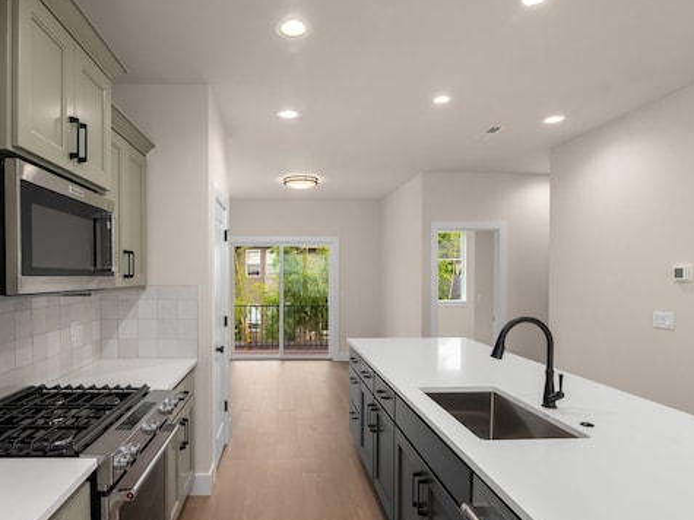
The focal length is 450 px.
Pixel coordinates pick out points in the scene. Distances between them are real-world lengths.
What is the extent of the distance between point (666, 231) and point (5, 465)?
4172 millimetres

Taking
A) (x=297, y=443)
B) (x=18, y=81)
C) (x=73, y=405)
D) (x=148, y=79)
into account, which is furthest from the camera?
(x=297, y=443)

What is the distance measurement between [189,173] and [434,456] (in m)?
2.23

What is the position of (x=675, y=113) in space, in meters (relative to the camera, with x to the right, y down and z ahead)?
(2.34, -1.05, 3.55)

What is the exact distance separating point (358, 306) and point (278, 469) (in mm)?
4578

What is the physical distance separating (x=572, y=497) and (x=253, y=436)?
3.25 m

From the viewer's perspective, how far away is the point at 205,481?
277 cm

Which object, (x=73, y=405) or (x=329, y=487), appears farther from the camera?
(x=329, y=487)

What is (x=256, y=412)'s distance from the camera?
178 inches

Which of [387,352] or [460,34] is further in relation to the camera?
[387,352]

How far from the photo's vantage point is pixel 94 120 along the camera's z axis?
5.98 feet

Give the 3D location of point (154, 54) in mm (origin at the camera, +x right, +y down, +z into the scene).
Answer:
(-1113, -1176, 2540)

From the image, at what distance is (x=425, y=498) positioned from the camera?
173cm

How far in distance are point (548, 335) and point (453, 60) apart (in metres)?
1.82

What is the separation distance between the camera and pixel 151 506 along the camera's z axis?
165cm

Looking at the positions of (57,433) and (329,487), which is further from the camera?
(329,487)

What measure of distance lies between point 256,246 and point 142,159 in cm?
469

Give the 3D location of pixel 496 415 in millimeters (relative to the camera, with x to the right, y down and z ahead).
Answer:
(686, 729, 2142)

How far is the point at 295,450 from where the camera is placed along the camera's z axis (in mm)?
3574

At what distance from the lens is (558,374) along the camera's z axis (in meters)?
2.16

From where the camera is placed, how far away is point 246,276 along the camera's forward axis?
24.3 feet

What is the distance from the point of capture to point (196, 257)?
112 inches

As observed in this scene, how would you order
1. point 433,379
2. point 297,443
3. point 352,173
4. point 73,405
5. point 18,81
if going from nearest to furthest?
point 18,81, point 73,405, point 433,379, point 297,443, point 352,173
